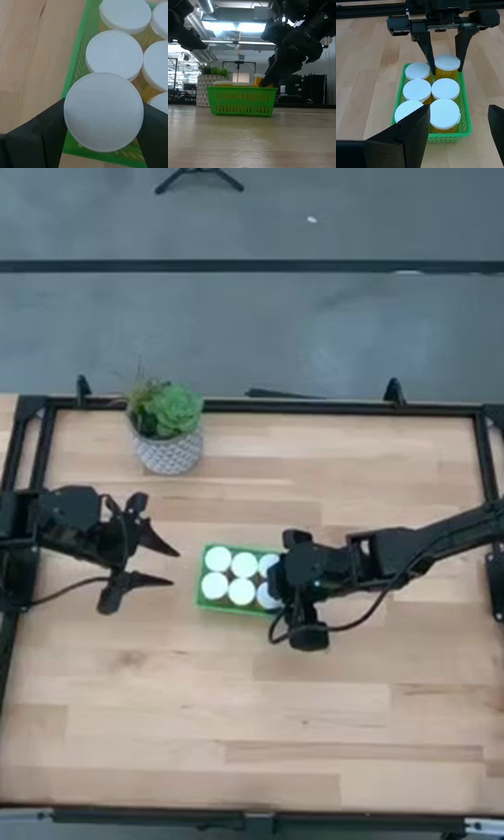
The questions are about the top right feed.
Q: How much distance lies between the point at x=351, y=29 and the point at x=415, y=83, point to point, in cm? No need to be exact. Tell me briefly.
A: The estimated distance from the point at x=415, y=83 to the point at x=351, y=29 is 43cm.
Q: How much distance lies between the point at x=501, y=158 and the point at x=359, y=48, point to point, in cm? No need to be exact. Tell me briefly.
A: The estimated distance from the point at x=359, y=48 to the point at x=501, y=158 is 47cm.
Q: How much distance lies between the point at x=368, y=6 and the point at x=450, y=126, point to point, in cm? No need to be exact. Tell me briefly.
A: The estimated distance from the point at x=450, y=126 to the point at x=368, y=6 is 63cm.
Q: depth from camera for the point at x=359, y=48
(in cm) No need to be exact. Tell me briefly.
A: Relative to the camera, the point at x=359, y=48 sits at a depth of 47cm.
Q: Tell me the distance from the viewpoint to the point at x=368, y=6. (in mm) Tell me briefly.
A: The estimated depth of the point at x=368, y=6 from the camera is 646mm.
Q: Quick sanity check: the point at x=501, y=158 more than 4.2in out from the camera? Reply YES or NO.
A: NO
